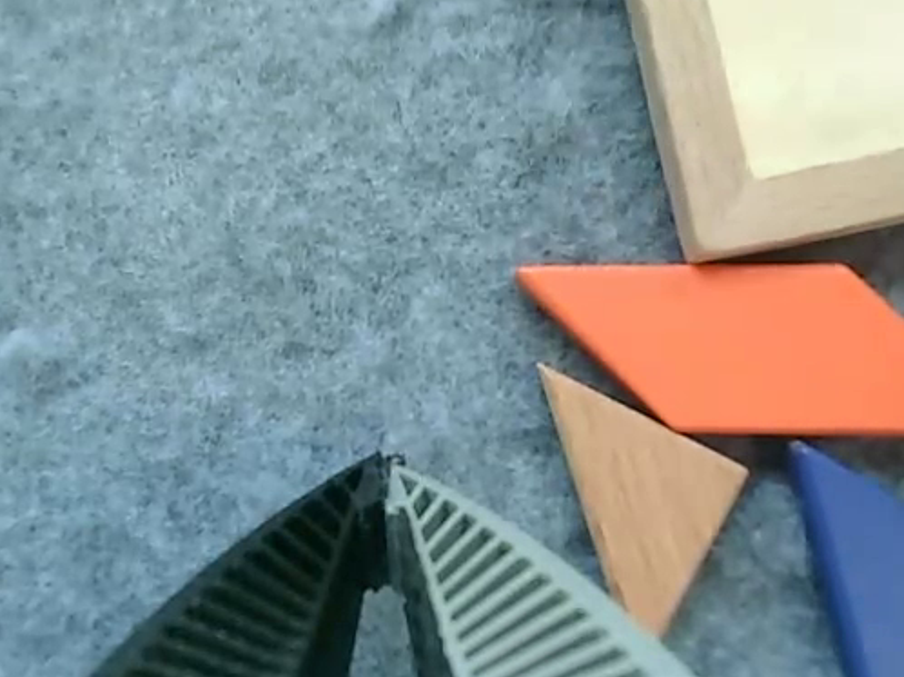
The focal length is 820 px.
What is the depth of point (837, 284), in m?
0.119
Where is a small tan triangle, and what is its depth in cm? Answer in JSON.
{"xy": [656, 492], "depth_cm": 12.0}
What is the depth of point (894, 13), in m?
0.126
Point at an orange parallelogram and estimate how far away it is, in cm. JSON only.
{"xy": [725, 347], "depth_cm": 12.0}
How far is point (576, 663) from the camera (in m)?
0.084
